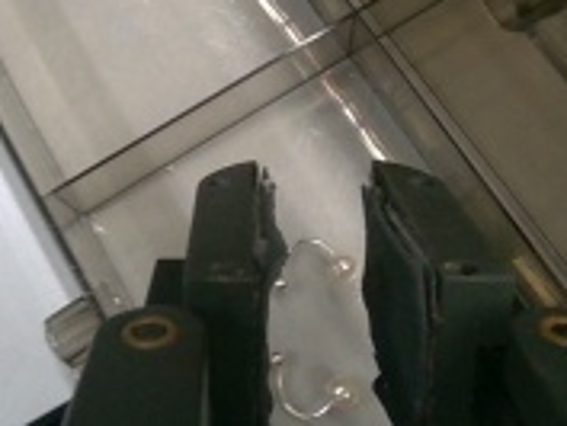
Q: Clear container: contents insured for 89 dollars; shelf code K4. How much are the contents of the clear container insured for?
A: The contents of the clear container are insured for 89 dollars.
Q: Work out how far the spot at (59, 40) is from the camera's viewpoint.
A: 14.8 cm.
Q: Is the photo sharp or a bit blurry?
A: The photo is a bit blurry and lacks fine detail.
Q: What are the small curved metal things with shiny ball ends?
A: They look like a pair of earrings.
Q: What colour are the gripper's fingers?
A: Black
